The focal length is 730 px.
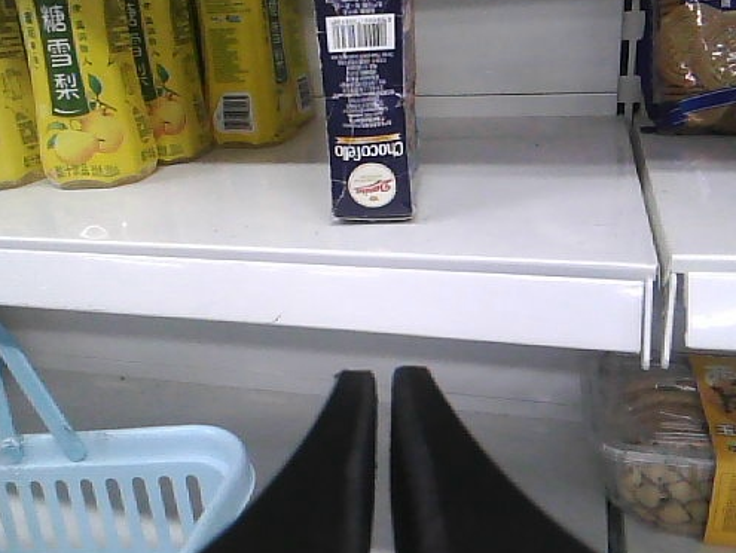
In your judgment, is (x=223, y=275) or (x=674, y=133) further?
(x=674, y=133)

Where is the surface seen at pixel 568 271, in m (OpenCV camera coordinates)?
(0.082, -0.002, 0.300)

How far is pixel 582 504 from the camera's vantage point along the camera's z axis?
2.003 feet

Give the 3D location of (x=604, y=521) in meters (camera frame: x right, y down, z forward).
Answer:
(0.187, 0.193, 0.593)

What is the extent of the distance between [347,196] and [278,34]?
0.255 meters

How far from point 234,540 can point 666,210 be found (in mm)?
314

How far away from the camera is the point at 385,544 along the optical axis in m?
0.586

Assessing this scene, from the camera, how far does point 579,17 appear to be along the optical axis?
1.892 feet

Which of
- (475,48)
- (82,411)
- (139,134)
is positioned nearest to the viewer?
(139,134)

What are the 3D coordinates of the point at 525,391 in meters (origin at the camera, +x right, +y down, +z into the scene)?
(0.152, 0.111, 0.714)

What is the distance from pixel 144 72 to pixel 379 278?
10.86 inches

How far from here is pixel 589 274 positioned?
0.297 metres

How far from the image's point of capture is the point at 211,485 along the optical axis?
1.337 ft

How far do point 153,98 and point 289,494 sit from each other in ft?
1.526

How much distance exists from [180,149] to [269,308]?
22.8 cm

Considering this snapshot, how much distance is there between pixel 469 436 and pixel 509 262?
8.66 inches

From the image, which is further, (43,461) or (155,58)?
(155,58)

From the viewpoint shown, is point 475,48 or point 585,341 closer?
point 585,341

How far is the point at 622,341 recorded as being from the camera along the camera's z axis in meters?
0.291

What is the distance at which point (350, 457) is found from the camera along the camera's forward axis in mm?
88

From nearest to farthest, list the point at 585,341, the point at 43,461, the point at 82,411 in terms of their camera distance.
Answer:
the point at 585,341
the point at 43,461
the point at 82,411

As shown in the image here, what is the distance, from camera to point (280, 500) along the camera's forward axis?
0.080 meters

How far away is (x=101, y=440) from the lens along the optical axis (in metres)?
0.432
